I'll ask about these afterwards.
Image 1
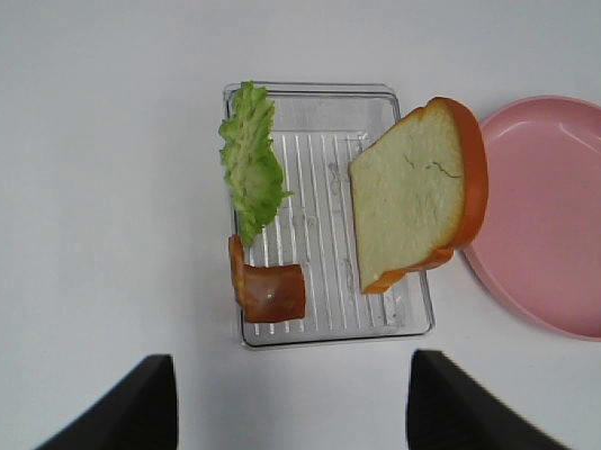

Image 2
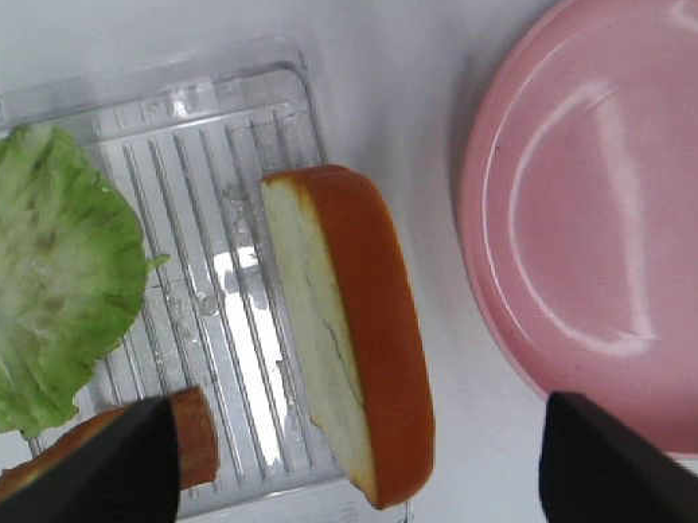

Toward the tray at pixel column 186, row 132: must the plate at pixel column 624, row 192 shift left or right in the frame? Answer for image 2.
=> Left.
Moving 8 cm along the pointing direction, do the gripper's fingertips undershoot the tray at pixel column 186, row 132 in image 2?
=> Yes.
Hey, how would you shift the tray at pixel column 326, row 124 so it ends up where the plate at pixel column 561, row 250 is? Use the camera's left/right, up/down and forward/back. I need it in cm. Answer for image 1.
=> Right 19.5 cm; down 10.4 cm; forward 0.7 cm.
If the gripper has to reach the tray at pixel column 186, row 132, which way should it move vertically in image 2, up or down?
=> Up.
